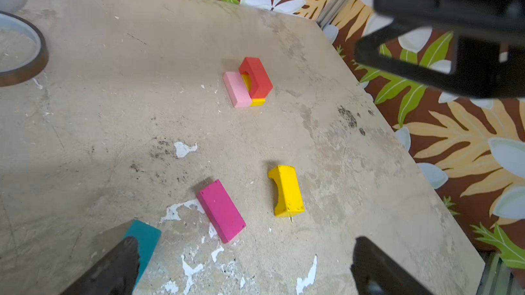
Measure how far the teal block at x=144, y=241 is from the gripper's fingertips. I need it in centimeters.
14.7 cm
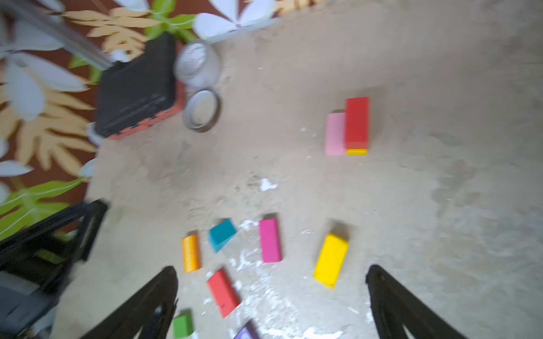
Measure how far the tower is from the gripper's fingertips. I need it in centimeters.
22.7 cm
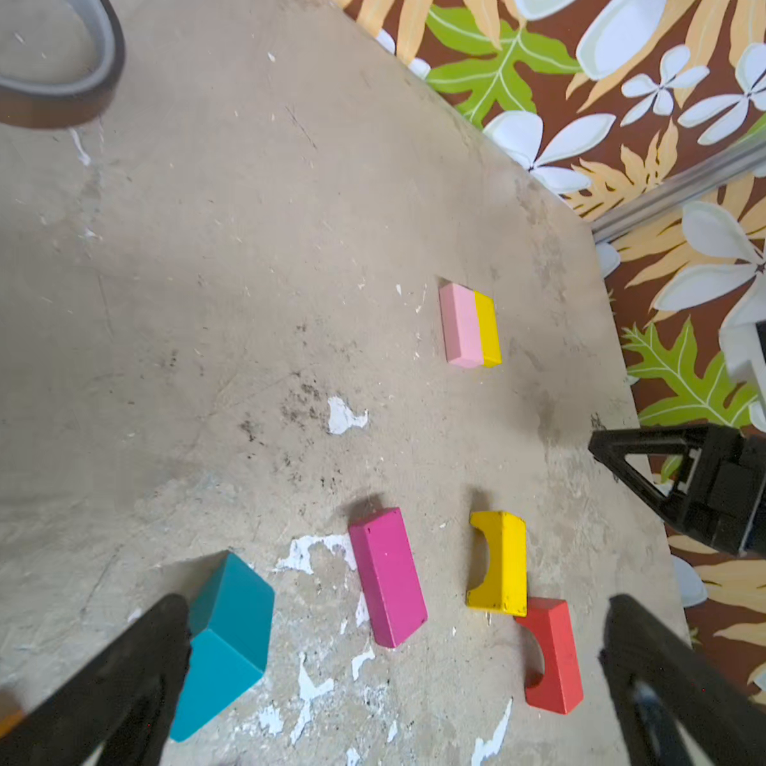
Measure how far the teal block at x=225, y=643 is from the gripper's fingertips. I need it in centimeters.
9.3 cm
